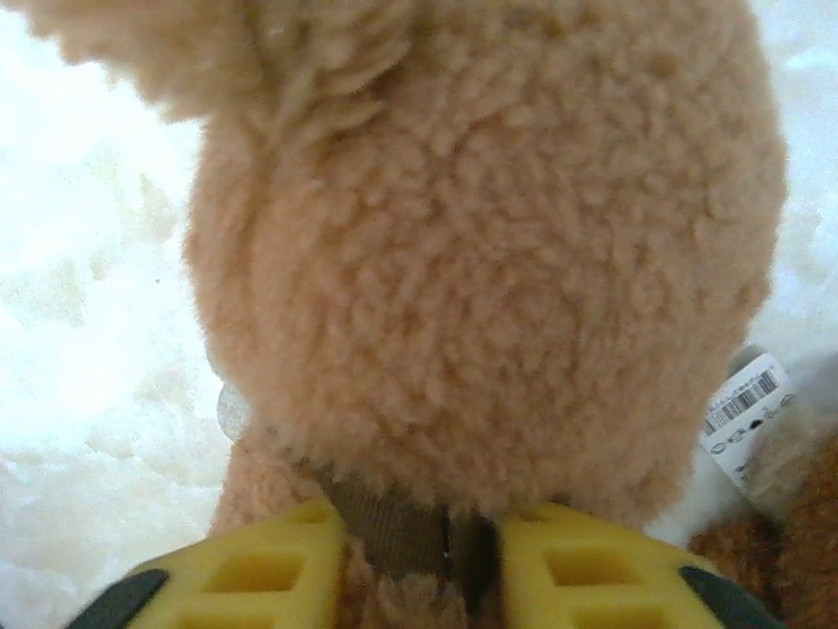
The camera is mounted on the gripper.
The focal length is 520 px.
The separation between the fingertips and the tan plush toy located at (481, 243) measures 6 cm.
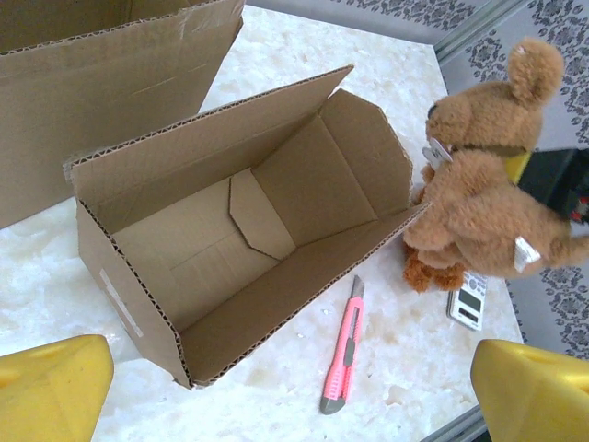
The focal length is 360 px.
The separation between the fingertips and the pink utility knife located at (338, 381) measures 42 cm.
